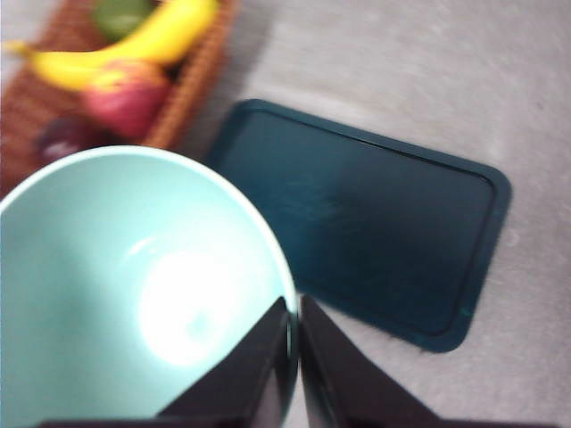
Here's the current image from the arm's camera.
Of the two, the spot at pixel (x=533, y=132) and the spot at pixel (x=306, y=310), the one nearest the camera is the spot at pixel (x=306, y=310).
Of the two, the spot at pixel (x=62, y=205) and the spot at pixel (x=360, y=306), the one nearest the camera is the spot at pixel (x=62, y=205).
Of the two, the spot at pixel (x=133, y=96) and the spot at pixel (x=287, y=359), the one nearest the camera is the spot at pixel (x=287, y=359).
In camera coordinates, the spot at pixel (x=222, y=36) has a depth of 37.7 cm.
